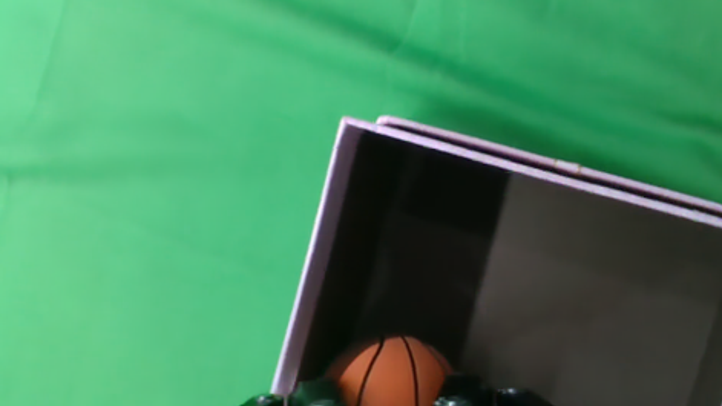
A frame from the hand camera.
Input: camera to the point at column 612, row 40 longer than camera to the point at column 82, row 357? Return a boolean.
Output: False
Input: What's the depth to the point at column 131, row 259?
Output: Maybe 35.1 centimetres.
Input: Compute the depth of the point at column 108, row 360 in camera coordinates.
Output: Depth: 35.5 centimetres.
